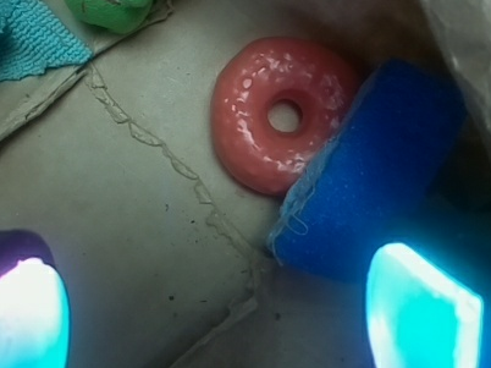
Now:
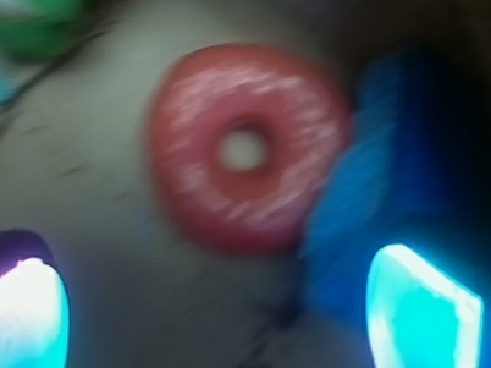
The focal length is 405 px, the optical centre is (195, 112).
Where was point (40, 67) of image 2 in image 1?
[111, 41]
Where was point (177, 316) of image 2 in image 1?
[190, 243]
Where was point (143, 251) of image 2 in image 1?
[171, 190]
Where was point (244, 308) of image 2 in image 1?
[243, 246]
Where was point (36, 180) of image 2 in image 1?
[97, 125]
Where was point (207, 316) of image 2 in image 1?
[213, 247]
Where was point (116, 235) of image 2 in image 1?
[152, 175]
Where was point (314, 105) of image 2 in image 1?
moved
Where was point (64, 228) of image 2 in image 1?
[113, 164]
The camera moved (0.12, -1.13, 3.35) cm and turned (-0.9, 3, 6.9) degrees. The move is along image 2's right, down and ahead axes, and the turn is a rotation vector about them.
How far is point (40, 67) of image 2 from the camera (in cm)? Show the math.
Match in image 1: (111, 41)
Lens distortion: small
Without the rotation = (111, 41) rotated by (0.9, -3, -6.9) degrees = (80, 46)
Parallax in x = 80 - 40 = 40 px
Pixels from centre = 80 - 195 = -115 px
Depth = (focal length * move right - pixels from centre * move ahead) / parallax = (405 * 0.12 - (-115) * 3.35) / 40 = (48.6 - (-385.25)) / 40 = 433.85 / 40 = 10.8 cm
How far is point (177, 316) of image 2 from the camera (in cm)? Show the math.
Match in image 1: (190, 243)
Lens distortion: small
Without the rotation = (190, 243) rotated by (0.9, -3, -6.9) degrees = (184, 237)
Parallax in y = 237 - 316 = -79 px
Pixels from centre = 237 - 112 = 125 px
Depth = (focal length * move down - pixels from centre * move ahead) / parallax = (405 * (-1.13) - 125 * 3.35) / (-79) = (-457.65 - 418.75) / (-79) = -876.4 / (-79) = 11.1 cm
